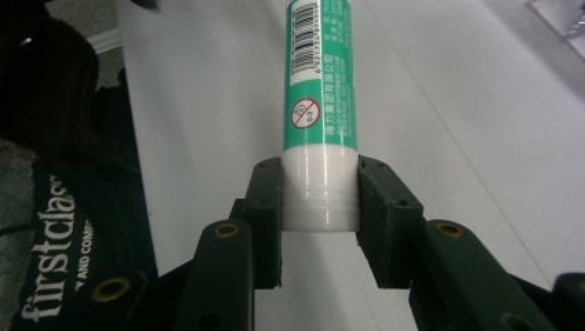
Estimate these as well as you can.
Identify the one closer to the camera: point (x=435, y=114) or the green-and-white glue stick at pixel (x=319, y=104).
the green-and-white glue stick at pixel (x=319, y=104)
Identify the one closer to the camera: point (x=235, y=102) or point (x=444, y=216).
point (x=444, y=216)
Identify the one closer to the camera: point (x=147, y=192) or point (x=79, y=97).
point (x=147, y=192)
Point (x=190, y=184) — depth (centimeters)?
20.0cm
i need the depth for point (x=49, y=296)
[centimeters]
18.5cm
